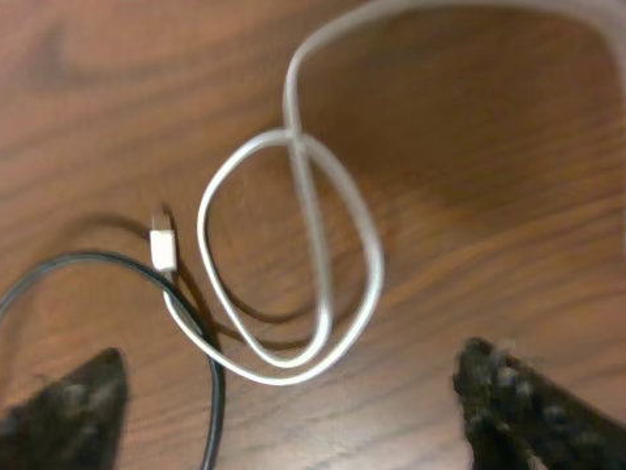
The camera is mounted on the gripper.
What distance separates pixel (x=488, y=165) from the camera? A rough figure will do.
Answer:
155 millimeters
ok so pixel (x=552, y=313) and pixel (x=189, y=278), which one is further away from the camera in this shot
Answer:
pixel (x=189, y=278)
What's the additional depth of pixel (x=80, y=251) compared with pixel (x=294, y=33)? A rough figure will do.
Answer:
27 millimeters
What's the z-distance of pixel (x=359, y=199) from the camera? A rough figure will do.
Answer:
166 millimeters
